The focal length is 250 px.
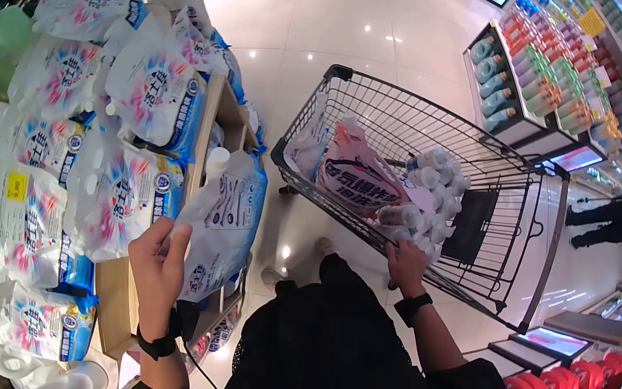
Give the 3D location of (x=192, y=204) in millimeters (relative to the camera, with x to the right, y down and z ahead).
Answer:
(-132, 11, 260)

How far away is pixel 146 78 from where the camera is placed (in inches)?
16.63

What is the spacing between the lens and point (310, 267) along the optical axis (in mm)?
1306

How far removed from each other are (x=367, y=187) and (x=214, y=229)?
0.473m

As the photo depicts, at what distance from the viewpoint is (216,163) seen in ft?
0.886

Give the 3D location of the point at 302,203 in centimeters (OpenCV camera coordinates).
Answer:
(-4.8, 5.0, 137.1)

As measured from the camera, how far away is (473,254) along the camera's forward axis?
645 mm

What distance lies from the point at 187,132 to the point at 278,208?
2.827ft

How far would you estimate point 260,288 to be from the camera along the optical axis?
1.303 meters

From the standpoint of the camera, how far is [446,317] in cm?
141.7

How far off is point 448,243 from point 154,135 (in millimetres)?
941

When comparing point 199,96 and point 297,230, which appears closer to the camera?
point 199,96

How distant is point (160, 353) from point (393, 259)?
1.582ft

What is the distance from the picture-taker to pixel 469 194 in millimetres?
797

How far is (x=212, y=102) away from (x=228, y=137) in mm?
365

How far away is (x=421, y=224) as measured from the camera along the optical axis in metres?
0.770

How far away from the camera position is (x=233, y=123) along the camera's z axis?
968mm

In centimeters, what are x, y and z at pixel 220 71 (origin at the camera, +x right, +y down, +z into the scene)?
(-27.5, -37.6, 67.3)

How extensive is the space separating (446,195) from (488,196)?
0.523 ft
